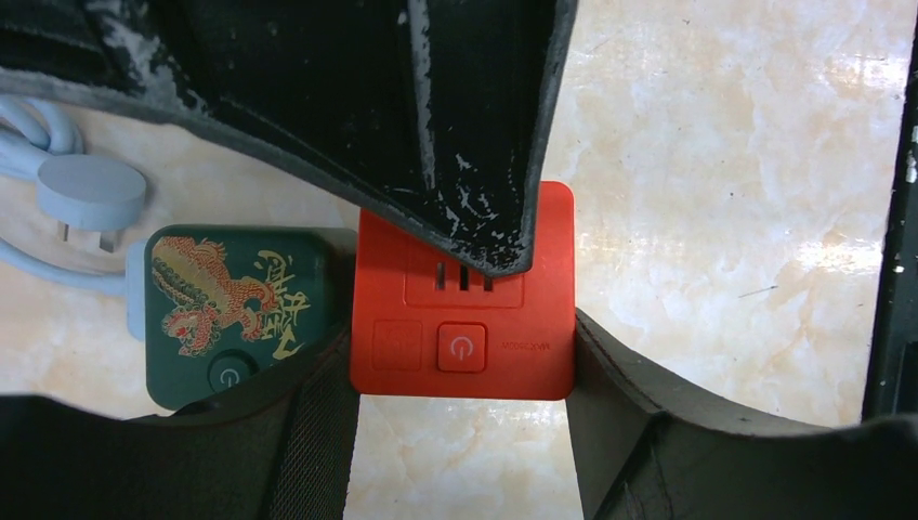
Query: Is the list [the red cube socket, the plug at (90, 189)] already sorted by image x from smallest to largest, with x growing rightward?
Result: no
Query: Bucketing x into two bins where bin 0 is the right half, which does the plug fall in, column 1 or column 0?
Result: column 1
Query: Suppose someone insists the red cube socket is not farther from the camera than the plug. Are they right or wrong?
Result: right
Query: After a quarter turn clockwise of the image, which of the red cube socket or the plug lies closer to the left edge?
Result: the red cube socket
